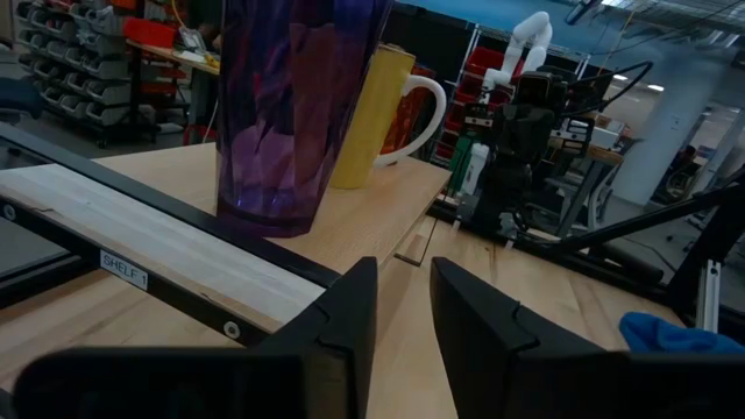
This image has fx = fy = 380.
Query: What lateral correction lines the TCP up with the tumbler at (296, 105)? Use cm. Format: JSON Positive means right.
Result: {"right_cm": -5.1}
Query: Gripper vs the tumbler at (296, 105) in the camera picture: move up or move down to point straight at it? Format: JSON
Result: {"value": "up"}
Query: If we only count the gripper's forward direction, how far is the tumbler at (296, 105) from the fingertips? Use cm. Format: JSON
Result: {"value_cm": 10.5}
